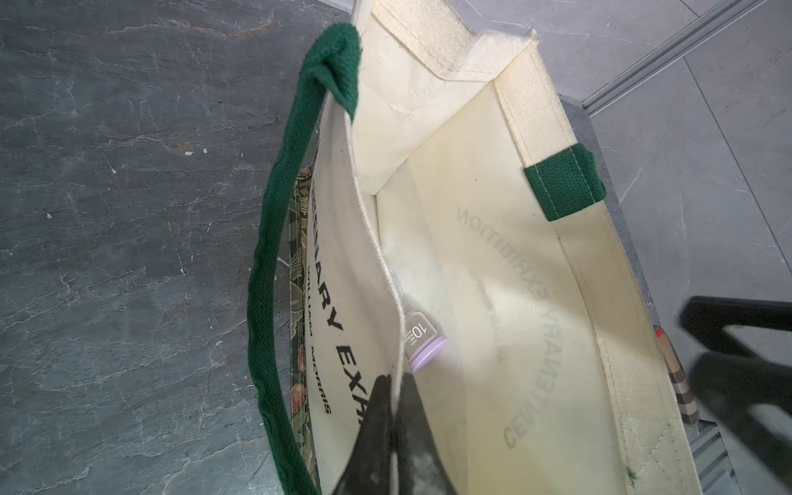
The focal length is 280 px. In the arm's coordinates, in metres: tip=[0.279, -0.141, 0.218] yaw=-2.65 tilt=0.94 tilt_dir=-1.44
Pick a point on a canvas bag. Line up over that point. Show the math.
Canvas bag: pixel (458, 191)
Where the gripper would land: (302, 373)
Gap right in the image: about 0.091 m
Gap up in the image: about 0.134 m
Image right, in the arm's axes = (cos(yaw), sin(yaw)) = (cos(-2.65), sin(-2.65)) = (-0.882, -0.472)
Image up, in the arm's axes = (-sin(yaw), cos(yaw)) = (0.472, -0.882)
Move = gap right * image right + gap up * image up = 0.091 * (-0.882, -0.472) + 0.134 * (0.472, -0.882) = (-0.017, -0.161) m
Target = tip + move = (0.279, -0.141) + (-0.017, -0.161) = (0.262, -0.302) m
Distance to move = sqrt((-0.017)^2 + (-0.161)^2) = 0.162 m
Lined up before moving (within 0.02 m)? 0.162 >= 0.02, so no
